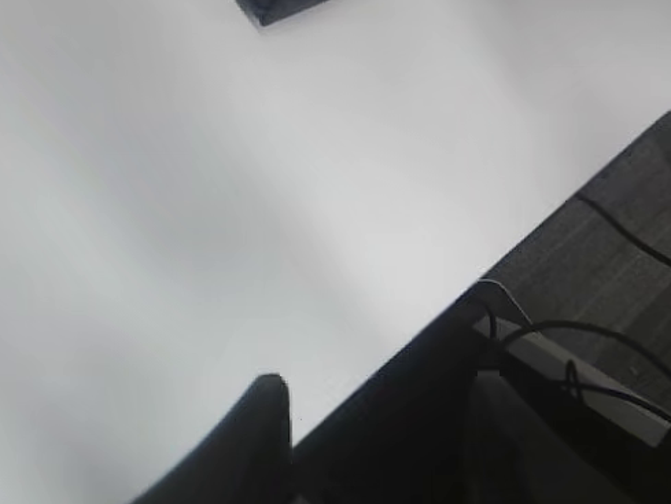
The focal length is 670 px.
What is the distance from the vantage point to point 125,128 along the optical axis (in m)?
0.348

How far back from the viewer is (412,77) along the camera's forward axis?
38.9cm

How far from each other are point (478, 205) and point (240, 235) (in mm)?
142

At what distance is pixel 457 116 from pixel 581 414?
1.360ft

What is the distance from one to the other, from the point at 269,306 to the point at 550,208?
0.183m

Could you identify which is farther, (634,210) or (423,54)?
(634,210)

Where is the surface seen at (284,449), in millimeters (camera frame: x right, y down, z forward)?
(-8, 32, 110)

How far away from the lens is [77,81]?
1.124 ft

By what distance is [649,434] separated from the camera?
0.603 metres

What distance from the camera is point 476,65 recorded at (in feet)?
1.313

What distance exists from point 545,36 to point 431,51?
7.8 cm

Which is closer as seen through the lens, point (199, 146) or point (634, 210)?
point (199, 146)

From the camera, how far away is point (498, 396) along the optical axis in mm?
106

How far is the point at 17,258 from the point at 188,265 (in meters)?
0.079

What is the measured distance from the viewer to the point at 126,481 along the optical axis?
34.3 cm

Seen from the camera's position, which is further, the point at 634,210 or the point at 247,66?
the point at 634,210

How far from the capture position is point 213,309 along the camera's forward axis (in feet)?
1.170

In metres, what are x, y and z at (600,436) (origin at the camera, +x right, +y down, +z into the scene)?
(0.253, 0.176, 0.640)

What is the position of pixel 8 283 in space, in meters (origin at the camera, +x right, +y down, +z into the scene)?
(-0.155, 0.015, 0.332)

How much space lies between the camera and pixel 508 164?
404mm

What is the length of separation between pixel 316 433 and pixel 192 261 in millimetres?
115
